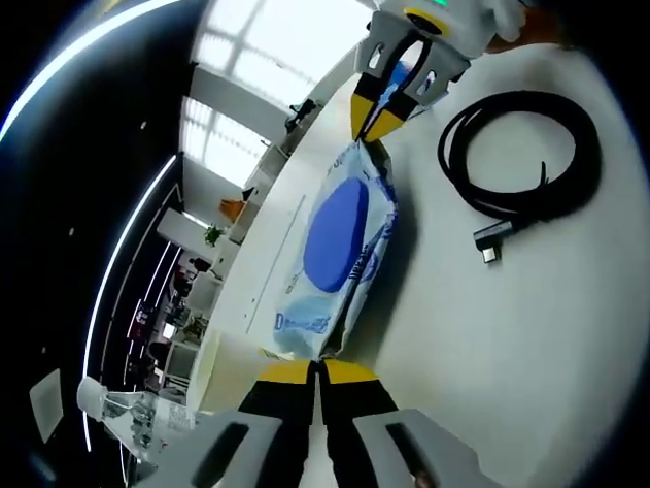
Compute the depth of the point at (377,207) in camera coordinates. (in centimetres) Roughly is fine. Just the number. 15
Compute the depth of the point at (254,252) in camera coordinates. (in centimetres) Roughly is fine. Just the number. 59
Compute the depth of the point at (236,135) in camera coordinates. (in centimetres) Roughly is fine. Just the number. 320
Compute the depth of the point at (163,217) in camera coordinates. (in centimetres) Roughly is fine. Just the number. 413
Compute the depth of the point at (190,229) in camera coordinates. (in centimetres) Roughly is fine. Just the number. 447
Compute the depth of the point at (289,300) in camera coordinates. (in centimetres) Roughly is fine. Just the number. 19
